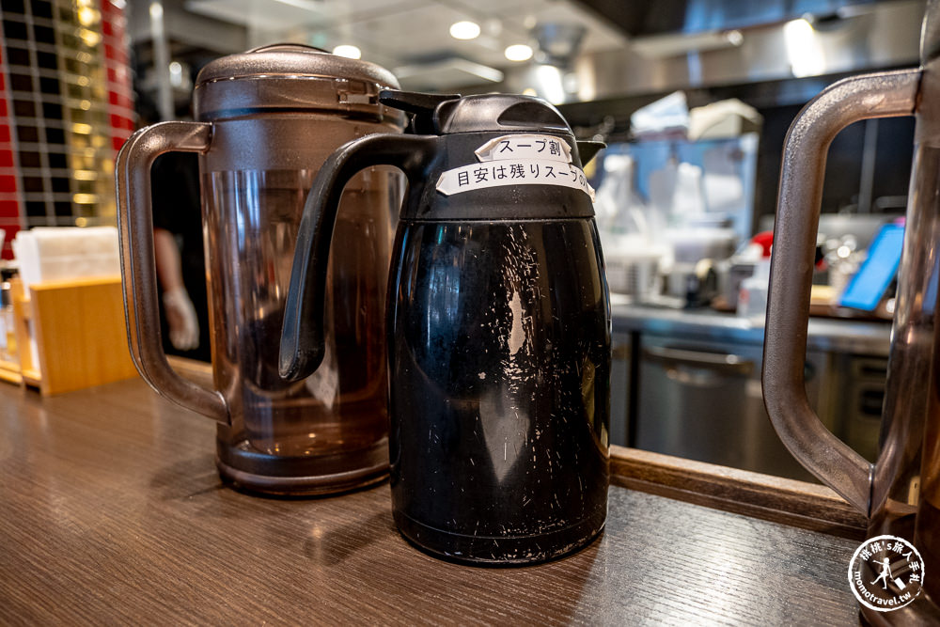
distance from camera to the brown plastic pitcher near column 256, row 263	45.7 centimeters
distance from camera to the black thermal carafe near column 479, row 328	37.5 centimeters
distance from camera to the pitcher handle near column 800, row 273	34.7 centimeters
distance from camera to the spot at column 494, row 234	37.8 centimeters
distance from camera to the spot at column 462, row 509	39.0 centimeters
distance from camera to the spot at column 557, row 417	38.6 centimeters
